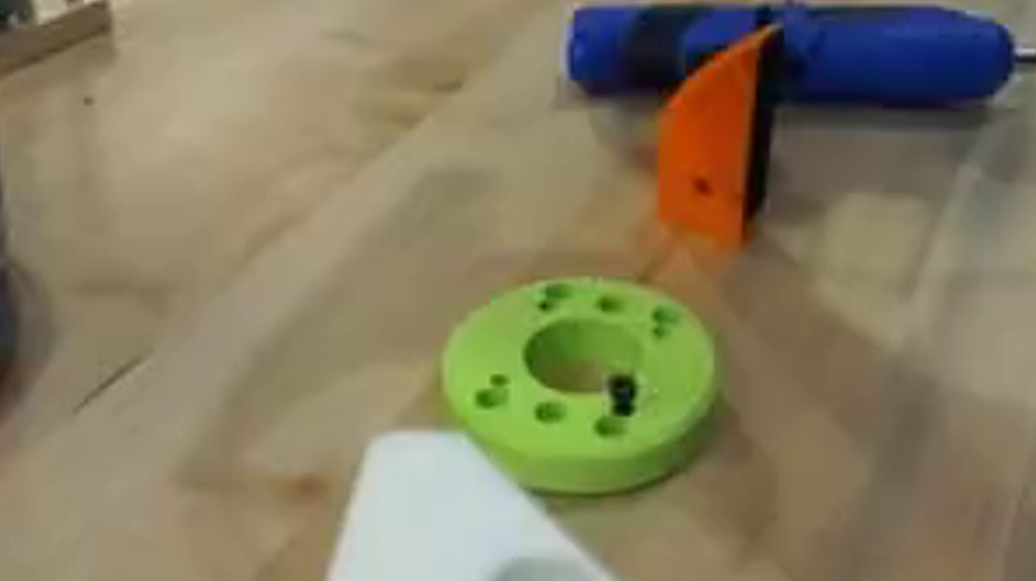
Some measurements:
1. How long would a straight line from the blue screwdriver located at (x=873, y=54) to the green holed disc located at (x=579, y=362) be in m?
about 0.225 metres
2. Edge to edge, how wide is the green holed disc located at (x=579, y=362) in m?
about 0.084 metres
